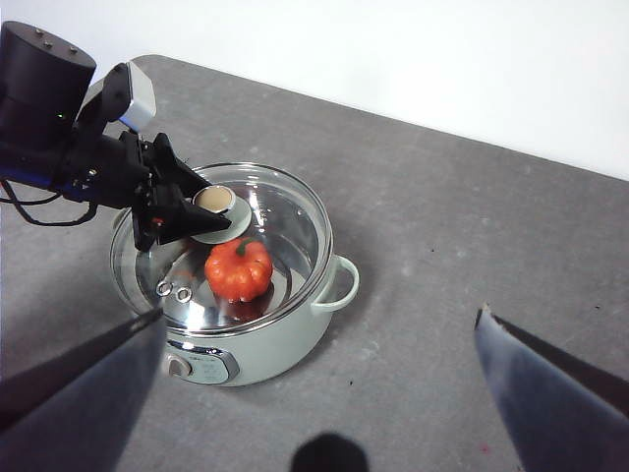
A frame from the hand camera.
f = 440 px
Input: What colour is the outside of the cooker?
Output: The outside of the cooker is a pale, whitish green.
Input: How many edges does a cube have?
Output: A cube has twelve edges.
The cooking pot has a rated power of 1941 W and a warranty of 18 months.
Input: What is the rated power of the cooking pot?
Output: The cooking pot's rated power is 1941 W.
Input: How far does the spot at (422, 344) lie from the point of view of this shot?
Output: 0.565 m
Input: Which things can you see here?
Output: I can see a black robotic gripper, an electric cooking pot, a small pumpkin, a small round object in the gripper's grasp and a grey surface.
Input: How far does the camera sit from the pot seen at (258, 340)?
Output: 0.441 m
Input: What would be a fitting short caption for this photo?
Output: Robot gripper reaching into a cooking pot
